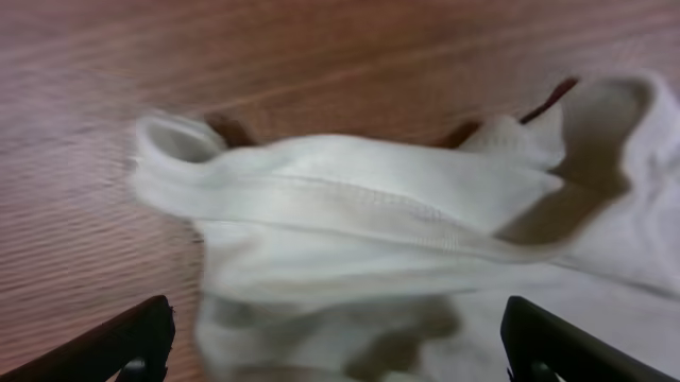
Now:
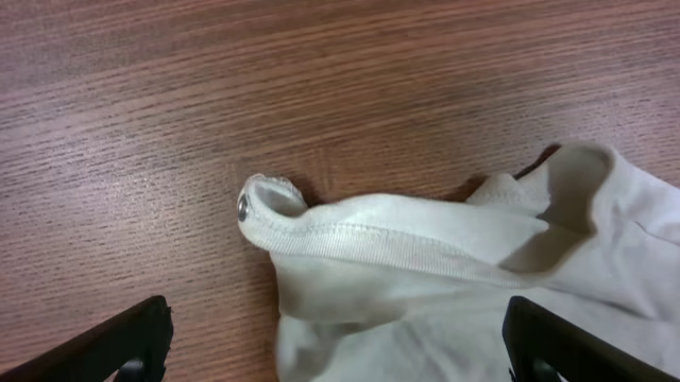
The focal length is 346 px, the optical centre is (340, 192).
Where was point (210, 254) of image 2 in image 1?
[127, 251]
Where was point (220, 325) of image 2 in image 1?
hidden
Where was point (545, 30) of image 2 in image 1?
out of view
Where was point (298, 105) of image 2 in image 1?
[230, 52]
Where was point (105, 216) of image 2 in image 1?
out of view
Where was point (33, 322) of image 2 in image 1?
out of view
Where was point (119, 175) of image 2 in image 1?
out of view
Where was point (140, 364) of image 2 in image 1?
on the gripper
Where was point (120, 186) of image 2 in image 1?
out of view
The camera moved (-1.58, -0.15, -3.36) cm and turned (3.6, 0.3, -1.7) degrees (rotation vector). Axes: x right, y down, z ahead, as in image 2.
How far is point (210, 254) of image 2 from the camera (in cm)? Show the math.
Match in image 1: (127, 251)
Lens distortion: small
Corrected for the turn = (127, 251) rotated by (-3.6, -0.3, 1.7) degrees = (120, 267)
Shift in x = 120 - 210 = -90 px
Pixels from centre = 120 - 340 = -220 px
Depth = (focal length * move right - pixels from centre * move ahead) / shift = (346 * (-1.58) - (-220) * (-3.36)) / (-90) = (-546.68 - 739.2) / (-90) = -1285.88 / (-90) = 14.3 cm
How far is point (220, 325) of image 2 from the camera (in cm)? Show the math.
Match in image 1: hidden, so can't triangulate
Depth by eye: about 14.2 cm
